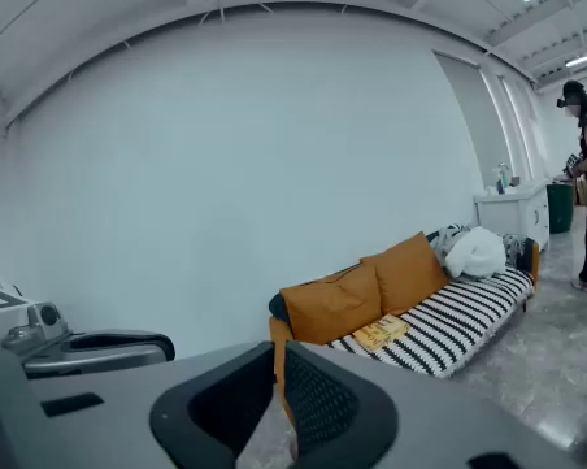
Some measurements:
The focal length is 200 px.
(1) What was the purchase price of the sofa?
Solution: The purchase price cannot be determined from the photo.
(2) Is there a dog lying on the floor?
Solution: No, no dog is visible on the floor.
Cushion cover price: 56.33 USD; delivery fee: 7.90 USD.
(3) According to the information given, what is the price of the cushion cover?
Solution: 56.33 USD
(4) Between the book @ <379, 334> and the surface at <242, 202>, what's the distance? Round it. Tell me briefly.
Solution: Roughly 39 inches.
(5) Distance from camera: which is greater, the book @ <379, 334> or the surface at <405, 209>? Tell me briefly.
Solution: The surface at <405, 209>, it's more distant.
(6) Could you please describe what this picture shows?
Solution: The picture shows a room with a plain pale wall, a sofa with orange-brown cushions and a black-and-white striped cover, a white cabinet, and a person partly visible at the right edge, with a dark gripper in the foreground.
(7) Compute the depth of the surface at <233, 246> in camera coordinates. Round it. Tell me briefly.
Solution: Approximately 41 inches.
